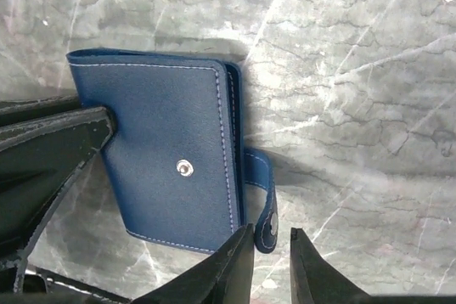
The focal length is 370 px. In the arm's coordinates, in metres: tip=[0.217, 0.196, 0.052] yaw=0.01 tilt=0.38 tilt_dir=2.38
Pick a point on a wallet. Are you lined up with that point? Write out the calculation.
Wallet: pixel (181, 163)
Going straight down, the gripper lands at: (297, 176)
Error right in the picture ≈ -0.053 m
Error up in the picture ≈ 0.009 m
Picture right, in the arm's axes = (cos(yaw), sin(yaw)) = (cos(0.01), sin(0.01)) = (1.000, 0.010)
Picture up, in the arm's axes = (-sin(yaw), cos(yaw)) = (-0.010, 1.000)
Move = error right × picture right + error up × picture up = -0.053 × (1.000, 0.010) + 0.009 × (-0.010, 1.000) = (-0.053, 0.008) m
New position = tip + move = (0.217, 0.196) + (-0.053, 0.008) = (0.164, 0.204) m
Length of the move = √((-0.053)² + 0.008²) = 0.054 m
Lined up (within 0.02 m)? 0.054 ≥ 0.02, so no
